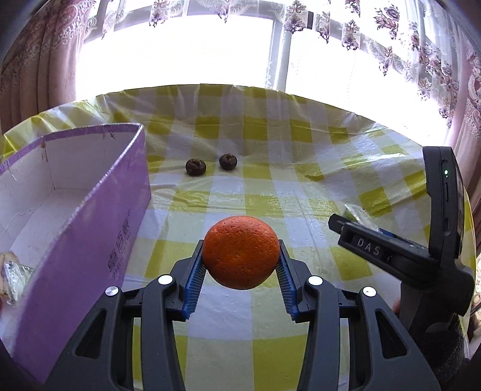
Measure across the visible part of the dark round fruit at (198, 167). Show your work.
Real size ~ 4.0 cm
Endpoints: (185, 167), (206, 167)
Apparent size = 206 - 185 = 21 px
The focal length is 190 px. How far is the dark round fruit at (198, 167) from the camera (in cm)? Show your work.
Depth = focal length * real size / apparent size = 190 * 4.0 / 21 = 36.2 cm
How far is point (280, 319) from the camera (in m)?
0.150
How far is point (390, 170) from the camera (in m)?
0.292
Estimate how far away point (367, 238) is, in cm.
11.2
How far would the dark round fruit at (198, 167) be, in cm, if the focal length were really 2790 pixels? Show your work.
Depth = focal length * real size / apparent size = 2790 * 4.0 / 21 = 531.4 cm
